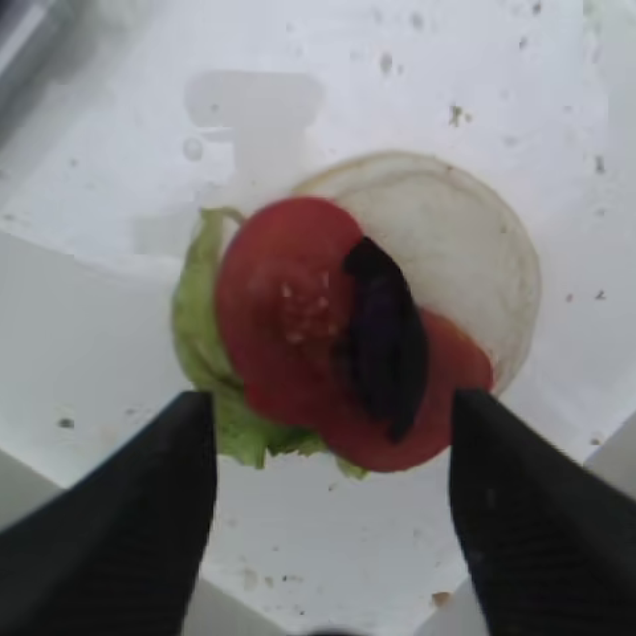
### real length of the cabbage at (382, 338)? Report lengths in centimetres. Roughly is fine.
I'd say 5 centimetres.

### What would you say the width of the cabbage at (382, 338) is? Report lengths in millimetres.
Something like 23 millimetres.

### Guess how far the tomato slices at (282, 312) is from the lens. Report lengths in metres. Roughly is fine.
The tomato slices at (282, 312) sits about 0.18 metres away.

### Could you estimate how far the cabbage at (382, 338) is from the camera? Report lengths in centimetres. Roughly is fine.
The depth is 17 centimetres.

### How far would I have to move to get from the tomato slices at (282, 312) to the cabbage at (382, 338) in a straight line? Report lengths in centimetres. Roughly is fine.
Best guess: 3 centimetres.

